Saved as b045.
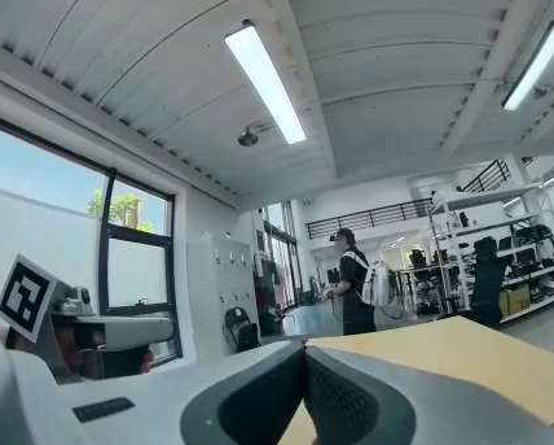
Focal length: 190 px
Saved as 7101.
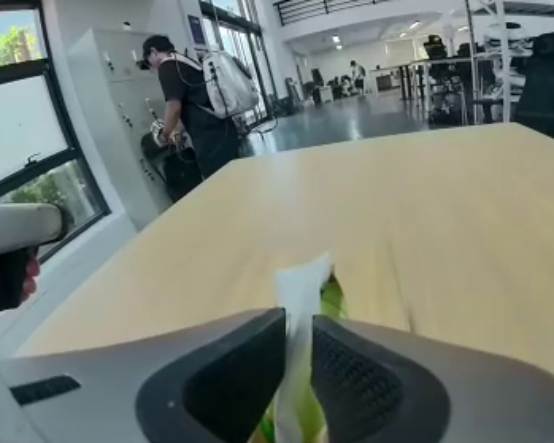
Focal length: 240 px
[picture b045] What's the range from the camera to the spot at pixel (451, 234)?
The spot at pixel (451, 234) appears at a camera distance of 6.3 ft.
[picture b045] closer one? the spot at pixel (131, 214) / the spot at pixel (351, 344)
Looking at the spot at pixel (131, 214) and the spot at pixel (351, 344), what sits nearer the lens is the spot at pixel (351, 344).
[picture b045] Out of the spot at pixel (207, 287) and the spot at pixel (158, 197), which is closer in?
Comparing the spot at pixel (207, 287) and the spot at pixel (158, 197), the smaller distance from the camera belongs to the spot at pixel (207, 287).
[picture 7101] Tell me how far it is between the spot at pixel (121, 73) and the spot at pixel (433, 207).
The spot at pixel (433, 207) lies at a distance from the spot at pixel (121, 73) of about 7.0 ft.
